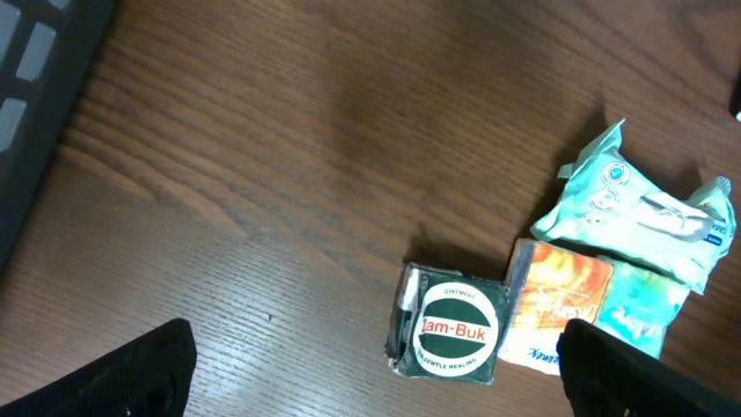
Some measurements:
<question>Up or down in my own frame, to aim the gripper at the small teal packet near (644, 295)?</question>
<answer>down</answer>
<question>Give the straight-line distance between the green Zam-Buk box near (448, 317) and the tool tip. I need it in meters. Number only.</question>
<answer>0.13</answer>
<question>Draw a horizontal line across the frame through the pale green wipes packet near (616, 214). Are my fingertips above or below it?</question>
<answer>below</answer>
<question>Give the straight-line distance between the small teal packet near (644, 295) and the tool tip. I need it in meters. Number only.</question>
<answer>0.20</answer>
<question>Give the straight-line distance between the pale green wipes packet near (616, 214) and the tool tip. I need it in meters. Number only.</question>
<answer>0.18</answer>
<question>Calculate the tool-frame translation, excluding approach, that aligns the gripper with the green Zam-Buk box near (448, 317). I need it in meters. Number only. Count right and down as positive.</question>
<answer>(0.04, 0.08)</answer>
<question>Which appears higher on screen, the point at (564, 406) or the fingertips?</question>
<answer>the fingertips</answer>
